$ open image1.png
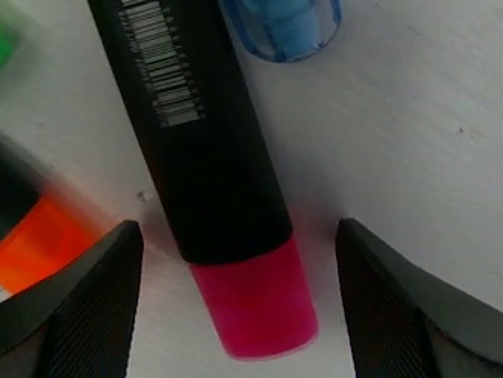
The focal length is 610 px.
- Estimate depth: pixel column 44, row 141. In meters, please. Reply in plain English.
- That's 0.14 meters.
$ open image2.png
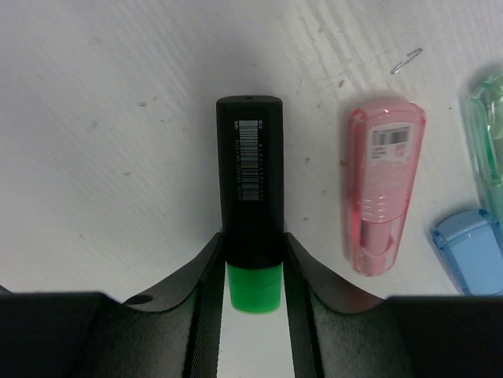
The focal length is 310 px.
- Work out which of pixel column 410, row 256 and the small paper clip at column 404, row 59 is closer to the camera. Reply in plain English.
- Looks like the small paper clip at column 404, row 59.
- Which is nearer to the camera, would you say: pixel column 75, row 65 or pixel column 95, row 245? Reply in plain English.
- Pixel column 75, row 65.
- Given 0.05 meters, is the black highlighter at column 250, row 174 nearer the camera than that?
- no
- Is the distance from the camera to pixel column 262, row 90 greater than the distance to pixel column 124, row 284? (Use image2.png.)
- no
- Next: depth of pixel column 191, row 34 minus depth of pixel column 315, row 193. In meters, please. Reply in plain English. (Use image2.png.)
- Estimated -0.03 meters.
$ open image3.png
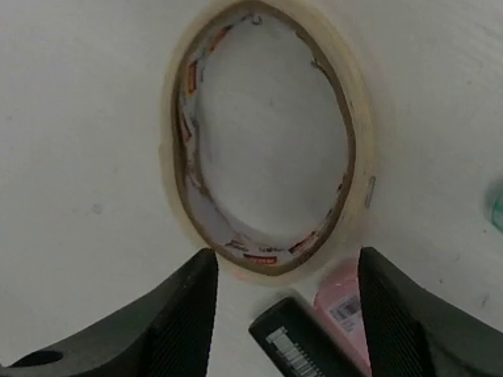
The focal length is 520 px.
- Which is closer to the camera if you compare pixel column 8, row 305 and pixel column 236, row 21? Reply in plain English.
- Pixel column 236, row 21 is closer to the camera.
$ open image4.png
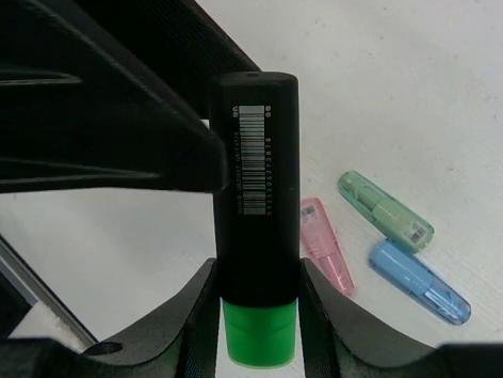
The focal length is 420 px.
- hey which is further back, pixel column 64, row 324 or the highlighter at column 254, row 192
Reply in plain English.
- Farther: pixel column 64, row 324
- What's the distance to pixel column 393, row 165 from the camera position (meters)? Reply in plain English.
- Depth: 0.34 meters.
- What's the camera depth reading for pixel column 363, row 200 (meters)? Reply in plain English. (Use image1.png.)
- It's 0.15 meters away.
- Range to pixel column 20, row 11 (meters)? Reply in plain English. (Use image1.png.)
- I'd estimate 0.13 meters.
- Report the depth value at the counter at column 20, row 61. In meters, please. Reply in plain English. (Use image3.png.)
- The counter at column 20, row 61 sits about 0.21 meters away.
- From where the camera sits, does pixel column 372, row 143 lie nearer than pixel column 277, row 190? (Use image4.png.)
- no
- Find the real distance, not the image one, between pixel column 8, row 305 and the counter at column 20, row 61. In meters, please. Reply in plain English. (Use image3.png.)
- Just about 0.12 meters.
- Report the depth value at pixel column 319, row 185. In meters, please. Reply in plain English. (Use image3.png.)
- Looks like 0.19 meters.
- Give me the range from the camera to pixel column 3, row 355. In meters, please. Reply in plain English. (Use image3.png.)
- About 0.26 meters from the camera.
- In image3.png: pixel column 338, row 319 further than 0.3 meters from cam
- no
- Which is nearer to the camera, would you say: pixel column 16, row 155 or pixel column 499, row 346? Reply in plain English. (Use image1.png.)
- That's pixel column 499, row 346.
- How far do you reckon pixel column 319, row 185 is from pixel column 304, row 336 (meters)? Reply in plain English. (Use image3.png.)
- 0.06 meters or so.
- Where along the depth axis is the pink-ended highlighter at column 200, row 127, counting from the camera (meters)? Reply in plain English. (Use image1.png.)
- I'd estimate 0.12 meters.
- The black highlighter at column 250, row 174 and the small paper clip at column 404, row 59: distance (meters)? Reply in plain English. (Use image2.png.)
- Roughly 0.07 meters in a straight line.
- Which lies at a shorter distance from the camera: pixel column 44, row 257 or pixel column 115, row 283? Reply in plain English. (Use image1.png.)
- Pixel column 115, row 283.
